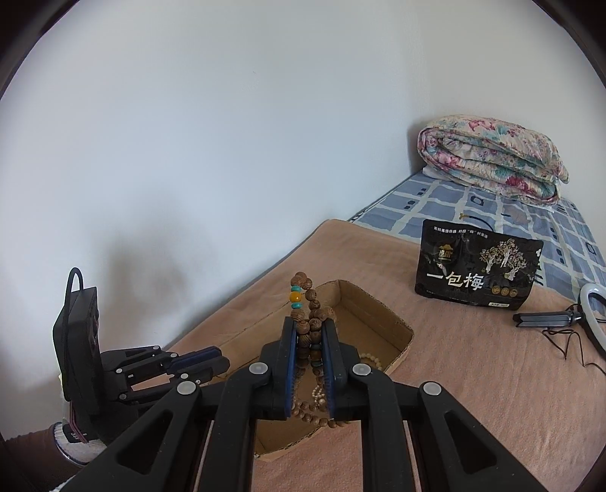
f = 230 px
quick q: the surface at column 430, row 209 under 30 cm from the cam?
Nope
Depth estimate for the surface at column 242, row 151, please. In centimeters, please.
39.8
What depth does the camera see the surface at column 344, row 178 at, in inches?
25.4
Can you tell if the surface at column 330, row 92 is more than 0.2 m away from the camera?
Yep
